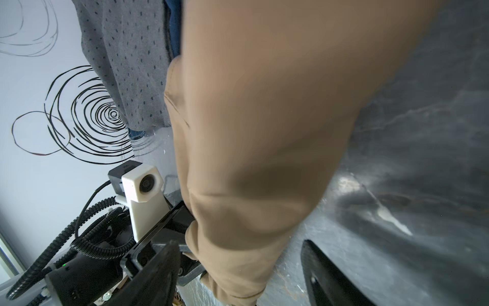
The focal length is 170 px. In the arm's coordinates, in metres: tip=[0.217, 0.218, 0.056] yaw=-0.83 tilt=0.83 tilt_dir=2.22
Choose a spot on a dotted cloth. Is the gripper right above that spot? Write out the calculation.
Dotted cloth: pixel (126, 49)
Where the gripper would land: (290, 208)
Error right in the picture ≈ -0.263 m
Error up in the picture ≈ 0.114 m
Picture right, in the arm's axes = (cos(yaw), sin(yaw)) = (cos(-0.83), sin(-0.83)) = (0.675, -0.738)
Picture up, in the arm's axes = (-sin(yaw), cos(yaw)) = (0.738, 0.675)
Move = error right × picture right + error up × picture up = -0.263 × (0.675, -0.738) + 0.114 × (0.738, 0.675) = (-0.093, 0.271) m
Target = tip + move = (0.217, 0.218) + (-0.093, 0.271) = (0.124, 0.489) m
Length of the move = √((-0.093)² + 0.271²) = 0.287 m
Lined up (within 0.02 m)? 0.287 ≥ 0.02, so no
